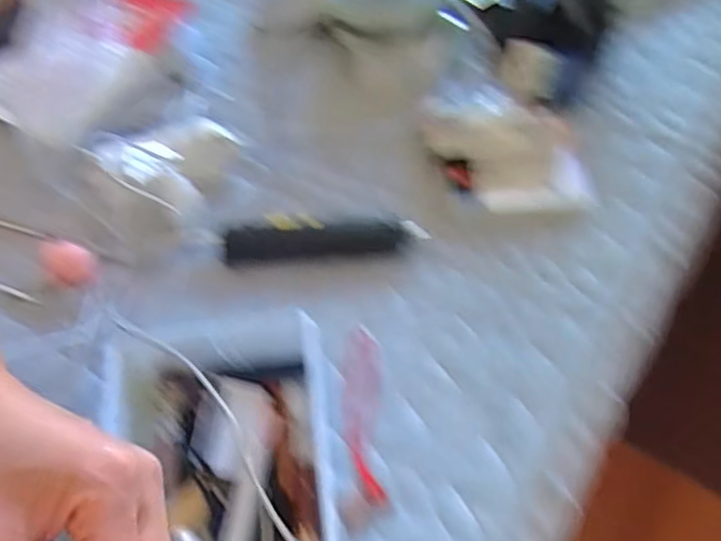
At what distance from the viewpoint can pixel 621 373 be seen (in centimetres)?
51.8

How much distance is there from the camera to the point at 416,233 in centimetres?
58.7

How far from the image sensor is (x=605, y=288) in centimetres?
55.3

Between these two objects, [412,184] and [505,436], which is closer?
[505,436]

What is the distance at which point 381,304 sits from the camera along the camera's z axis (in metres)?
0.562

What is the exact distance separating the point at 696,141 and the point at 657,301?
206 millimetres

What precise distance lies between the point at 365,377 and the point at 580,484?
0.174m

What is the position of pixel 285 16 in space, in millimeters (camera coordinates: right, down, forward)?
(-87, -295, 778)

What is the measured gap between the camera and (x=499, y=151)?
0.614m

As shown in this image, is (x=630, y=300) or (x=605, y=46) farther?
(x=605, y=46)

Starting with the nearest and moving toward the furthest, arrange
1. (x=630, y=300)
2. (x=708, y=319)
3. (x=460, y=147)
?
(x=630, y=300) < (x=460, y=147) < (x=708, y=319)

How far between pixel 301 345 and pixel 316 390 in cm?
3.6

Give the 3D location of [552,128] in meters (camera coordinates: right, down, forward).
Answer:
(0.178, -0.132, 0.620)

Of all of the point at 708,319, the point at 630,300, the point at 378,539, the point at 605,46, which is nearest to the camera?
the point at 378,539

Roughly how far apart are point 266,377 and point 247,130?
0.285 metres

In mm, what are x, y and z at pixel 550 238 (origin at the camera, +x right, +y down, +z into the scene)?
(166, -28, 584)

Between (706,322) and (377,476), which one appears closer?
(377,476)

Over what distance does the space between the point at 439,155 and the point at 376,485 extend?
30.3cm

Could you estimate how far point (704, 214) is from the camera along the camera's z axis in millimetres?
623

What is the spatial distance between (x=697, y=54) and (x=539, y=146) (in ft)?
0.865

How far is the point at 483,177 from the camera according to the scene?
0.616m

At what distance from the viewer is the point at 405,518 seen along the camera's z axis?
460 millimetres

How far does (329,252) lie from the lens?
58.1 cm
